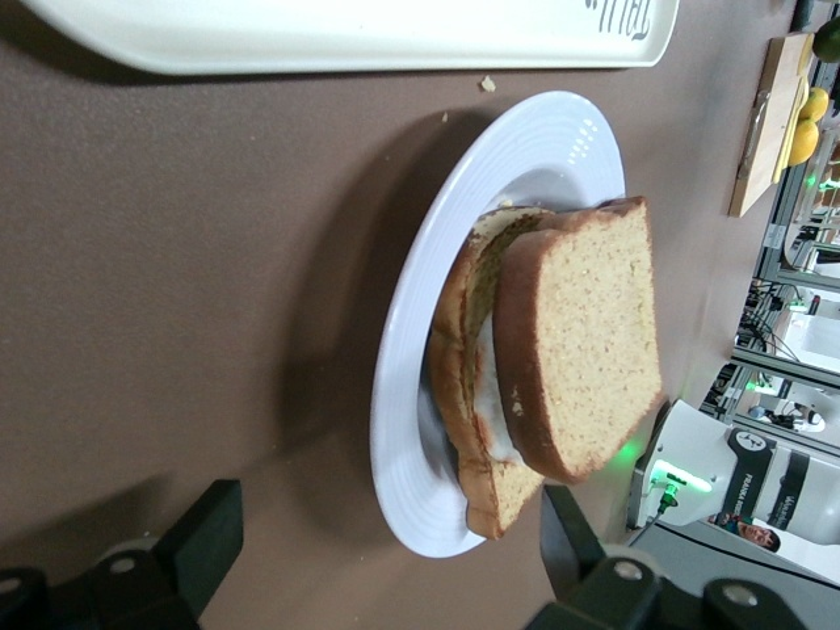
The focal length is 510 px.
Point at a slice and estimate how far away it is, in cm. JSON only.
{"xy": [572, 311], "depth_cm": 20.8}
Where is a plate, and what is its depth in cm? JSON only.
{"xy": [549, 151], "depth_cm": 21.5}
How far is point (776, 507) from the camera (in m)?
0.679
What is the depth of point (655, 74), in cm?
37.2
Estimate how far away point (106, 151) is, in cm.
11.7
